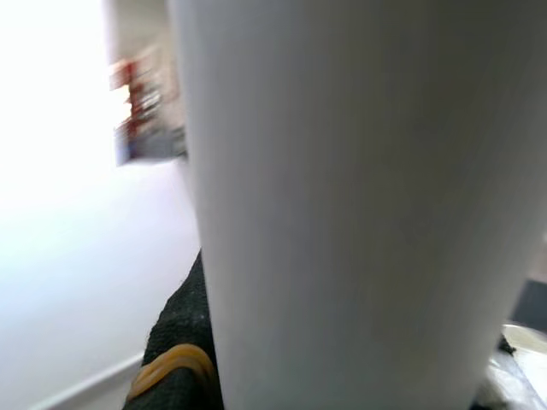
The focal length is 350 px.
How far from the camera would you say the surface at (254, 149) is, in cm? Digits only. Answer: 4.6
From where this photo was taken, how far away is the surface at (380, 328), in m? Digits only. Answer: 0.050
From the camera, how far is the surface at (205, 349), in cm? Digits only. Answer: 6.3
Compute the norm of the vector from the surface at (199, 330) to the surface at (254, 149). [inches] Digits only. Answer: 1.5
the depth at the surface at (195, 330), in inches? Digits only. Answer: 2.6
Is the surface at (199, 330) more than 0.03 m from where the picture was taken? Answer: Yep
